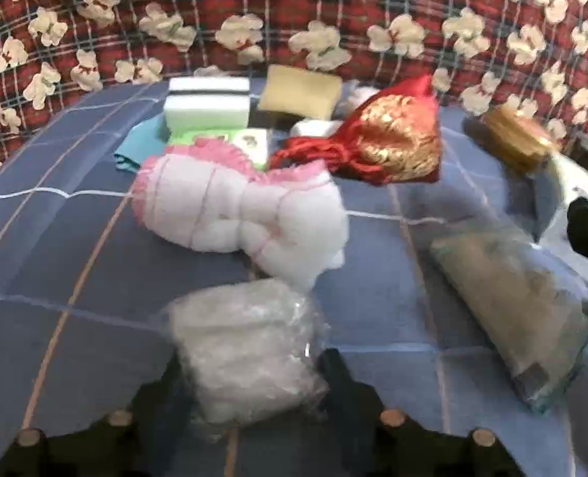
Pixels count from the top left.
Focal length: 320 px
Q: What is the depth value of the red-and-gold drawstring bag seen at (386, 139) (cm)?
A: It's 19.3 centimeters away.
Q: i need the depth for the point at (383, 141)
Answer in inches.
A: The camera is 7.6 inches from the point at (383, 141).
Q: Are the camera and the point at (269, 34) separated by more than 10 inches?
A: yes
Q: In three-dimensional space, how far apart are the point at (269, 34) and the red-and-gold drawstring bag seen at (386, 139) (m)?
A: They're about 0.252 meters apart.
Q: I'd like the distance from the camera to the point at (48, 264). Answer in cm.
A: 14.4 centimeters, roughly.
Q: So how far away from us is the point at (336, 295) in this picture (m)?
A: Maybe 0.152 meters.
